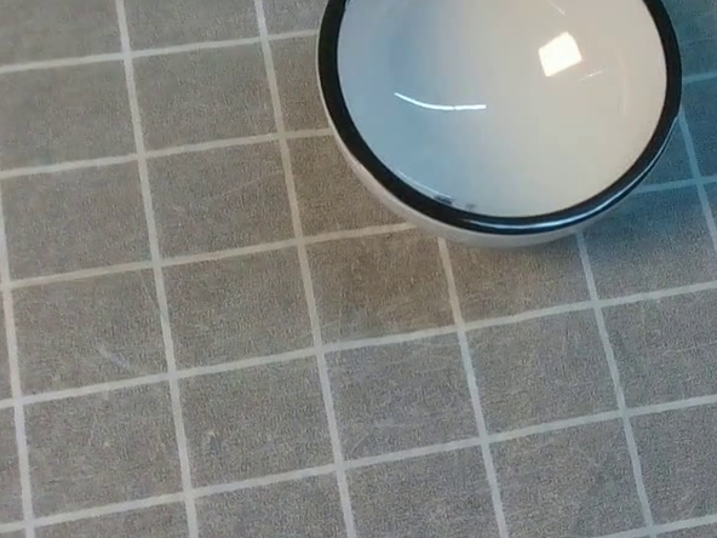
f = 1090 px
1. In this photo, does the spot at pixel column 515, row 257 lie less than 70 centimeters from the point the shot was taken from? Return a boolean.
True
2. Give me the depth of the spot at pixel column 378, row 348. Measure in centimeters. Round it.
It's about 36 centimeters away.
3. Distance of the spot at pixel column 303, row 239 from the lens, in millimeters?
Looks like 377 millimeters.
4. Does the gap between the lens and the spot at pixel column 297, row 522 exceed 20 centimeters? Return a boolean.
True
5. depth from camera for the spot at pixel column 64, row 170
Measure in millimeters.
Close to 383 millimeters.
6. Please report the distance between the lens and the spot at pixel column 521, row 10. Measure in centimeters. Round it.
Around 37 centimeters.
